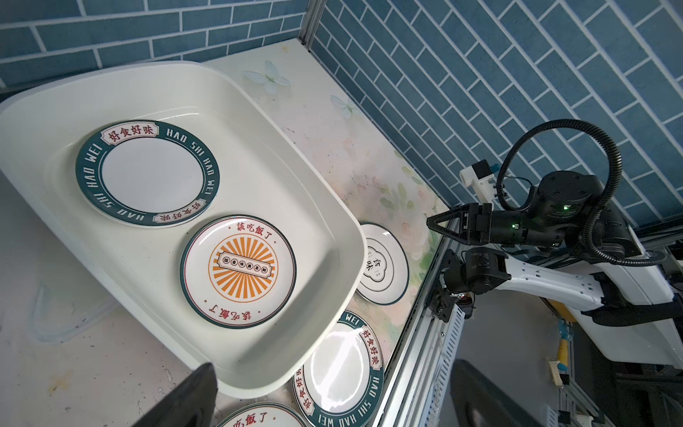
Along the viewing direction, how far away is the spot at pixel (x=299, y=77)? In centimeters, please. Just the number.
67.3
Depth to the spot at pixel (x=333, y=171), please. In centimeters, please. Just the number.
60.0
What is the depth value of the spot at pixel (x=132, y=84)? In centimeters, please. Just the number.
36.6
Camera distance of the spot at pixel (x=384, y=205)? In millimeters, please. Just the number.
642
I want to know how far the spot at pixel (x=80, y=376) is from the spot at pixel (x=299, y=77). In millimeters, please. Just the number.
720
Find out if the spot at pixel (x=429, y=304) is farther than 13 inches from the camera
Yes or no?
yes
